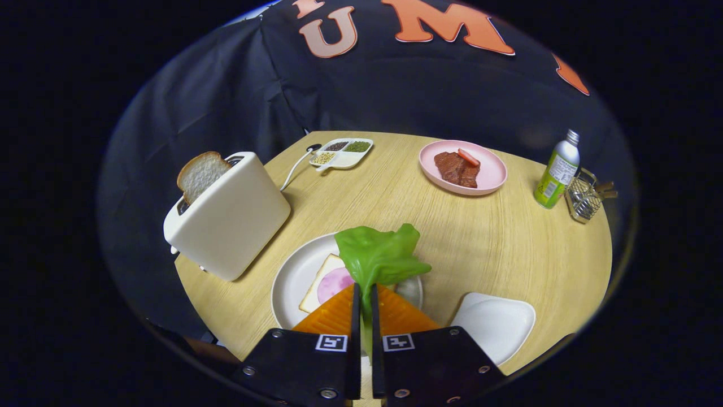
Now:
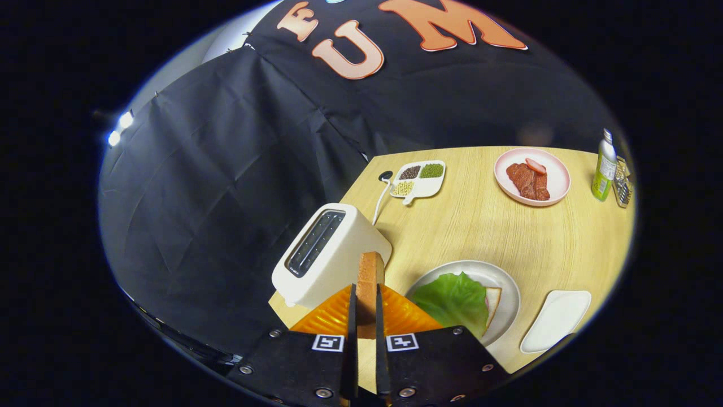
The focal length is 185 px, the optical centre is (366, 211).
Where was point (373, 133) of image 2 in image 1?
[322, 111]
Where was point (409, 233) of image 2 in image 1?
[314, 200]
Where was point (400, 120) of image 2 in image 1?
[349, 102]
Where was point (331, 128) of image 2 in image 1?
[283, 100]
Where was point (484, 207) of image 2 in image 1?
[399, 184]
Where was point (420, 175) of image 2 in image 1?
[344, 149]
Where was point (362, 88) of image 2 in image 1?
[325, 67]
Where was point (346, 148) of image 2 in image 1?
[290, 121]
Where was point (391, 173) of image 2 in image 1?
[319, 145]
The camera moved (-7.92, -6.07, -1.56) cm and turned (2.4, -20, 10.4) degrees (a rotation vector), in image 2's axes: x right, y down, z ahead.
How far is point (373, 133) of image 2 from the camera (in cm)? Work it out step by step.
Match in image 1: (322, 111)
Lens distortion: too large to triangulate
Estimated depth ≈ 91.2 cm
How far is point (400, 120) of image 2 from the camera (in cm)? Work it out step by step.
Match in image 1: (349, 102)
Lens distortion: too large to triangulate
Estimated depth ≈ 71.3 cm
